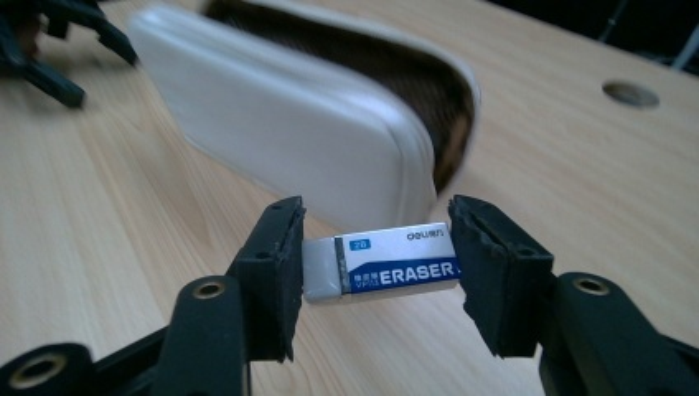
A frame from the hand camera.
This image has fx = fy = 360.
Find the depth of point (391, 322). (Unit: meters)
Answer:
0.191
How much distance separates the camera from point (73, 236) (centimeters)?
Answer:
22.6
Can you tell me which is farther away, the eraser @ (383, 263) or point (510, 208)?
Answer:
point (510, 208)
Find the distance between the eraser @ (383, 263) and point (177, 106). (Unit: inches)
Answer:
8.8
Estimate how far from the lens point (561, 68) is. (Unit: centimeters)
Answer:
38.0
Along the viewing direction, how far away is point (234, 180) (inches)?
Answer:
10.3
